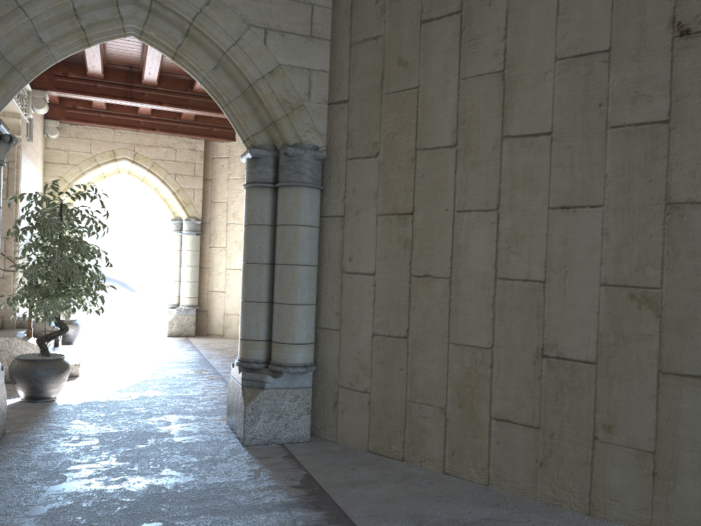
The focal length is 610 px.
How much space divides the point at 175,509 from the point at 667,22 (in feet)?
9.35

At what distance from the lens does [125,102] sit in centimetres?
714

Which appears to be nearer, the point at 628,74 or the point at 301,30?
the point at 628,74

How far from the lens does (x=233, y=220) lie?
29.7 feet

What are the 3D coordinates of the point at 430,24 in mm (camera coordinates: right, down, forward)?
(424, -1418, 3223)

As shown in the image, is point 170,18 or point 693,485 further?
point 170,18

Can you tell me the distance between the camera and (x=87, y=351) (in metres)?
7.03

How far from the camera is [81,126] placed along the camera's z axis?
27.6 ft

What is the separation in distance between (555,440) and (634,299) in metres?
0.72

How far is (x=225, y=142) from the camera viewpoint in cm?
911

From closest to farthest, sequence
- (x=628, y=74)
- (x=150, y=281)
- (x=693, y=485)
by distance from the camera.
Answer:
1. (x=693, y=485)
2. (x=628, y=74)
3. (x=150, y=281)

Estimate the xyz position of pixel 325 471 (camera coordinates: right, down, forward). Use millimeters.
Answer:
(-128, 922, 3101)

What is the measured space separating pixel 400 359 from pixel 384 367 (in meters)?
0.13

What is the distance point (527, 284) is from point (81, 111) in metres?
7.45

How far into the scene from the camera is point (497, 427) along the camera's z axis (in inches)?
116

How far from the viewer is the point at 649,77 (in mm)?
2516

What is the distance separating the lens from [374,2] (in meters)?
3.47

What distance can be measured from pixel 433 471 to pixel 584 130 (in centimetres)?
183

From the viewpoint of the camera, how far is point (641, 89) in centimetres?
254

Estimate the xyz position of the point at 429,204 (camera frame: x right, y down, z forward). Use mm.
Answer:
(419, -460, 3215)

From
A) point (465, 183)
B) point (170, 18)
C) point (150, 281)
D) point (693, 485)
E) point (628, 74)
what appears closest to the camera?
point (693, 485)

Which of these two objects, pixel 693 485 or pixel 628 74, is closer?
pixel 693 485

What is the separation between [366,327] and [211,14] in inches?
76.6
